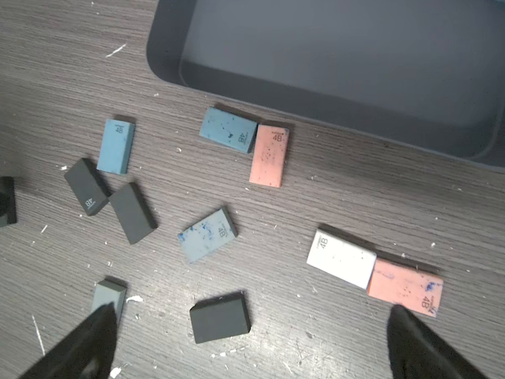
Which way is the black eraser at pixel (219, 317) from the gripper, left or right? Hmm, left.
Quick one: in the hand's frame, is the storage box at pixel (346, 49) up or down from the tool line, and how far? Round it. The up/down move of the end effector in its own frame that lines it up with the storage box at pixel (346, 49) is 6 cm up.
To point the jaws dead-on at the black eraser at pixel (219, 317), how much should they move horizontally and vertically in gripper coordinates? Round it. Move the gripper 3 cm left and 11 cm down.
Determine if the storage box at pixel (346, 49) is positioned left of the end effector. no
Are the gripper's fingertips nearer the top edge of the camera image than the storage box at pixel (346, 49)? No.
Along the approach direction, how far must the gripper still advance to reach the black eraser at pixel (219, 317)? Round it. Looks like 8 cm.
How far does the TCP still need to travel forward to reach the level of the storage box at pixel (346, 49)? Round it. 17 cm forward.
